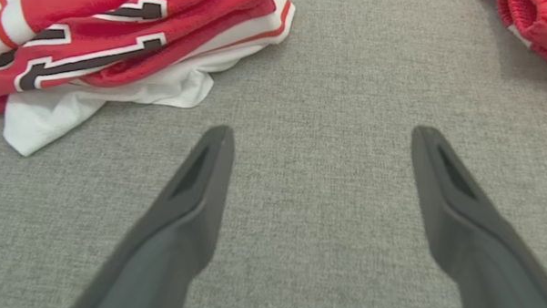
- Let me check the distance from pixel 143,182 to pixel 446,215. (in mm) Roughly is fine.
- 140 mm
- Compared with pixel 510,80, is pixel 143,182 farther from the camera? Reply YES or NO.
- NO
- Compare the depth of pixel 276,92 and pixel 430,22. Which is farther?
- pixel 430,22
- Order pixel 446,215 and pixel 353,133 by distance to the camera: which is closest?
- pixel 446,215
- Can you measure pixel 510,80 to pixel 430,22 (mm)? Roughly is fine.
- 59 mm
